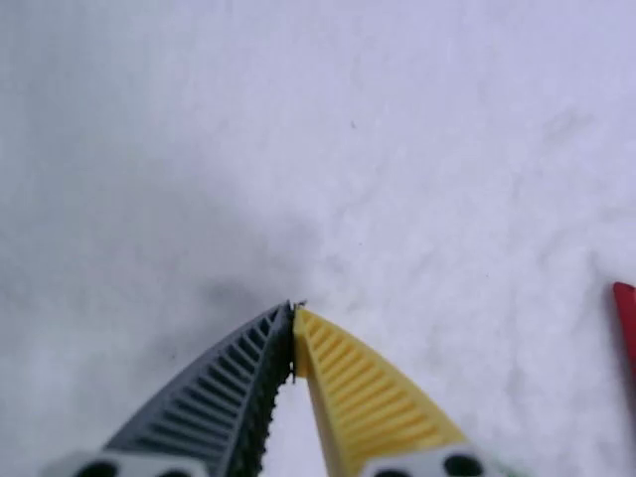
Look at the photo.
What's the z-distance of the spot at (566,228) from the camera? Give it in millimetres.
Around 136 millimetres.
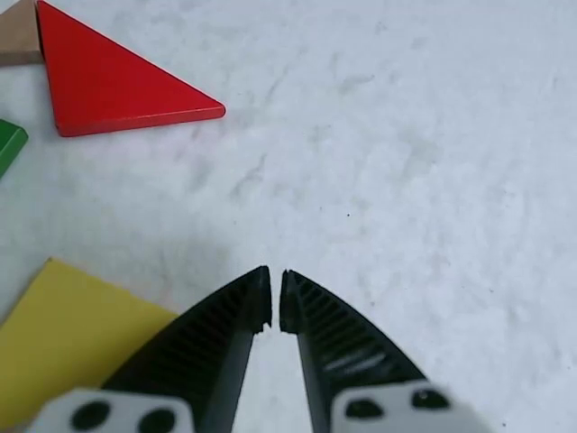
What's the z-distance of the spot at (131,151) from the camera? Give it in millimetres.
Around 171 millimetres.
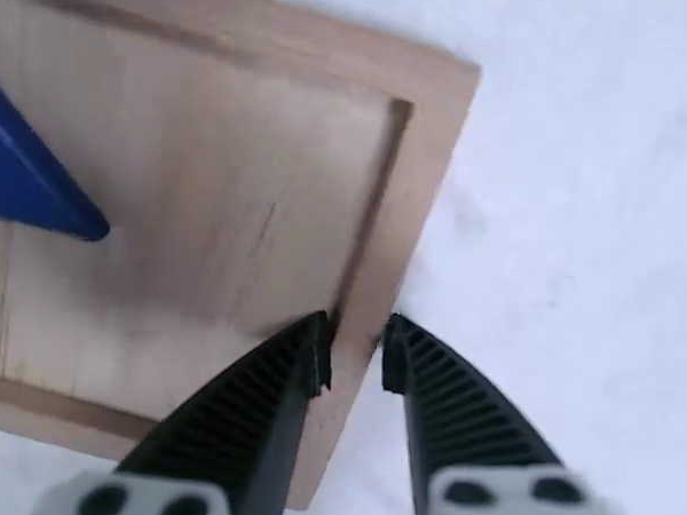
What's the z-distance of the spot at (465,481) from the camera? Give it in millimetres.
Around 78 millimetres.
